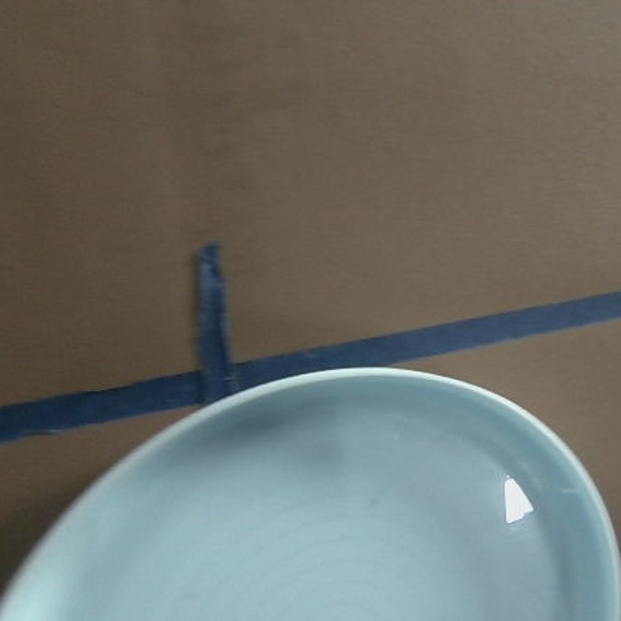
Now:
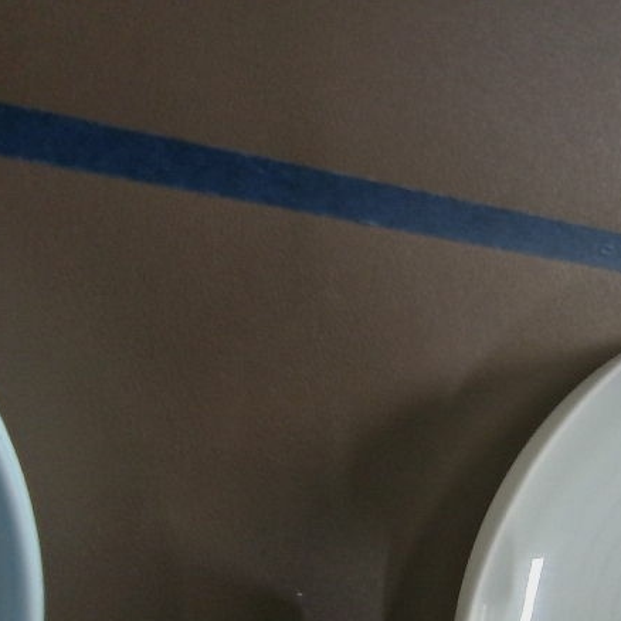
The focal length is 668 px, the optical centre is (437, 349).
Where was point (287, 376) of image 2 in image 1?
out of view
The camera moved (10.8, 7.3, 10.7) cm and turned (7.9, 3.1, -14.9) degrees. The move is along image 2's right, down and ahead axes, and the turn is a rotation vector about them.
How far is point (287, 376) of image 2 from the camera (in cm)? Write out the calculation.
In image 1: out of view, so can't triangulate
Estimated depth ≈ 14.8 cm
